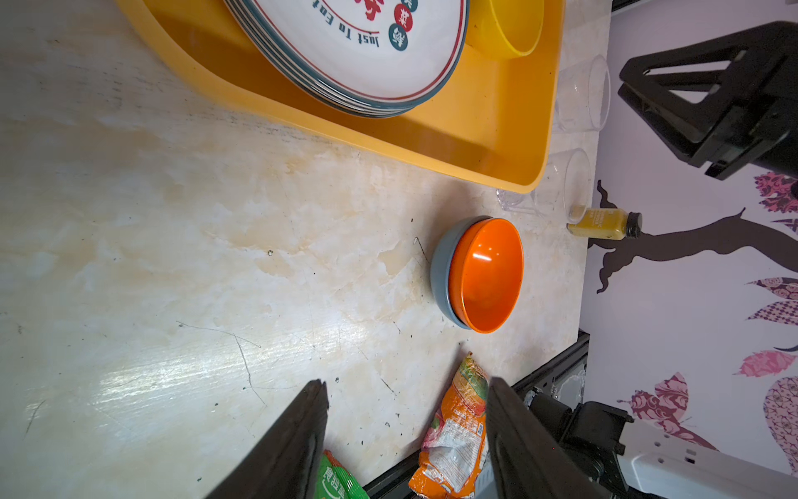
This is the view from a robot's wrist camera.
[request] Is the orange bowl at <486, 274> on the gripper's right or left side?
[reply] right
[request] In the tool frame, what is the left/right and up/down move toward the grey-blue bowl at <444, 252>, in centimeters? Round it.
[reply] right 5 centimeters, down 5 centimeters
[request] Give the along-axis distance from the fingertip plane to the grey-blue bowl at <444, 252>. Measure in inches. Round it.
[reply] ~7 inches
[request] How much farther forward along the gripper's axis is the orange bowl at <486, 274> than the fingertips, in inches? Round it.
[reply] ~9 inches
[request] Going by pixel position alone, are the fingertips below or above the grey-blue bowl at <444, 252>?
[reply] below
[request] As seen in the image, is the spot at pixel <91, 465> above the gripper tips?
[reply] no
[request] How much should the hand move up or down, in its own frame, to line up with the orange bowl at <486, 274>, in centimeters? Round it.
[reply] down 10 centimeters
